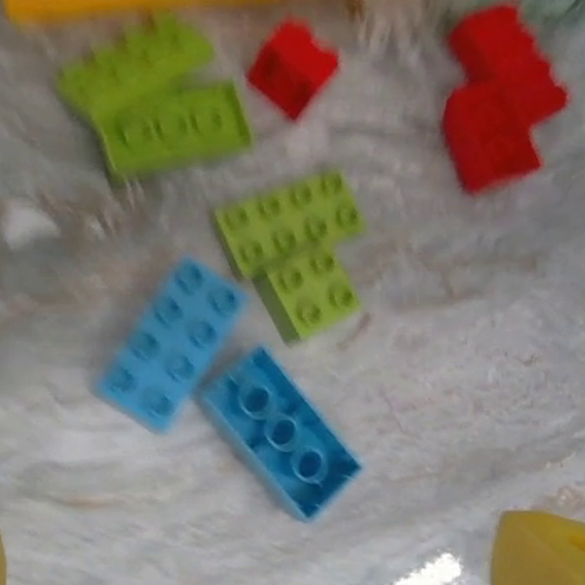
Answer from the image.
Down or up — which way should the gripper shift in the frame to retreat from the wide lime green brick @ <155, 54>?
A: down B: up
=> A
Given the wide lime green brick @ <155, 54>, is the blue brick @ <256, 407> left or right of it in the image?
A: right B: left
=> A
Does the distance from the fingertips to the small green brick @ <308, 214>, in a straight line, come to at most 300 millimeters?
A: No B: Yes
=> B
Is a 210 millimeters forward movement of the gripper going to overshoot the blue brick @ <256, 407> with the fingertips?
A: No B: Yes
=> B
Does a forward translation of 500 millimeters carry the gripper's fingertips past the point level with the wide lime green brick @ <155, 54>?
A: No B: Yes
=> B
